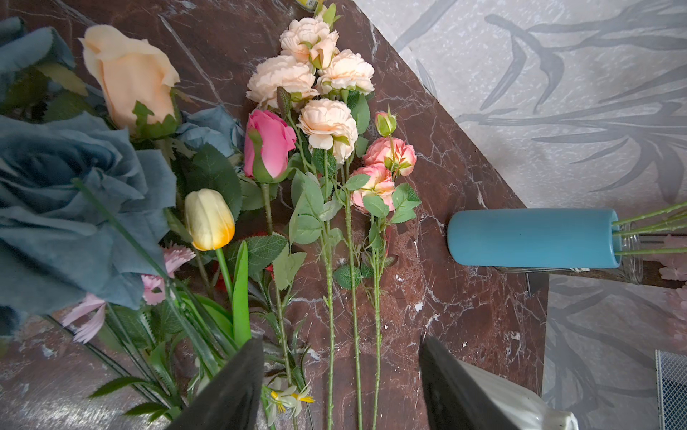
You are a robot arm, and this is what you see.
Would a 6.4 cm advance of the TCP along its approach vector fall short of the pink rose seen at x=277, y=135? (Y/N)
Y

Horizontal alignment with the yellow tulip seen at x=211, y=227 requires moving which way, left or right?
Left

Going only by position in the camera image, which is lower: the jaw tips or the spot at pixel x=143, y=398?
The spot at pixel x=143, y=398

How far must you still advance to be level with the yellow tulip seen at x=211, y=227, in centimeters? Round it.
9 cm

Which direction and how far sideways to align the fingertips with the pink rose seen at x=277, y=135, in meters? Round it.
Left 0.06 m

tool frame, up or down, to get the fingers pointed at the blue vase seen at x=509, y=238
Down

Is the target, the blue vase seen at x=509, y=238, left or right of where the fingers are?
Right

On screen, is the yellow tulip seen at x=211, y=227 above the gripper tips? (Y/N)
Y

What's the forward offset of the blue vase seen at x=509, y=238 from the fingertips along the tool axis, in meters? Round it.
0.26 m

